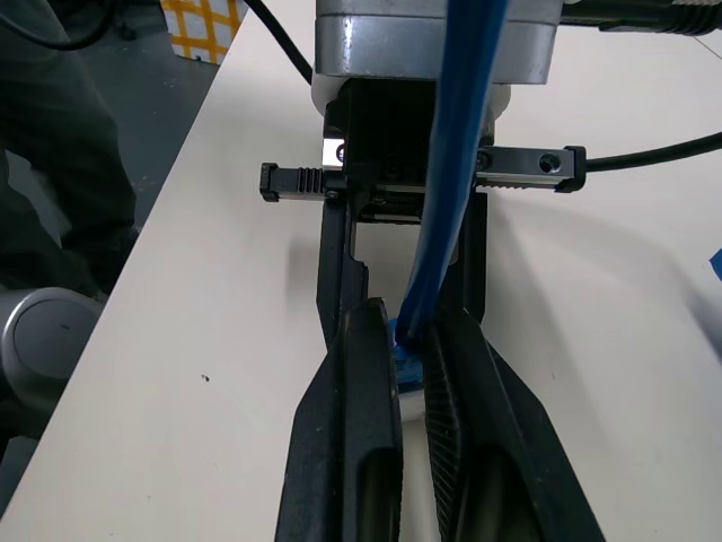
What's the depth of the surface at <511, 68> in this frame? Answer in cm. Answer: It's roughly 8.1 centimetres from the lens.
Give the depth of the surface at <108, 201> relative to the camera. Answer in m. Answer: About 0.822 metres from the camera.
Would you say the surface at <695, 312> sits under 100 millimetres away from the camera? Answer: no
